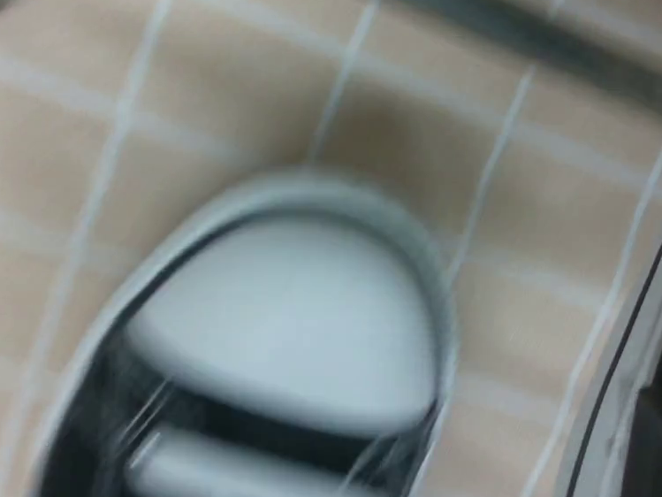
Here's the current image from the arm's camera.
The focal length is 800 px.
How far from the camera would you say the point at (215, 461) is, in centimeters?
16.9 cm.

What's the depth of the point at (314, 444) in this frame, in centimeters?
17.1 cm.

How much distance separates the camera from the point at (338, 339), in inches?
6.8 in.

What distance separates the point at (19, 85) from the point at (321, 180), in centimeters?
8.0 cm.

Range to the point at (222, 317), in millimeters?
170 mm.

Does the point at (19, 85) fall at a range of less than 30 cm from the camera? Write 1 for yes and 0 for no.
1

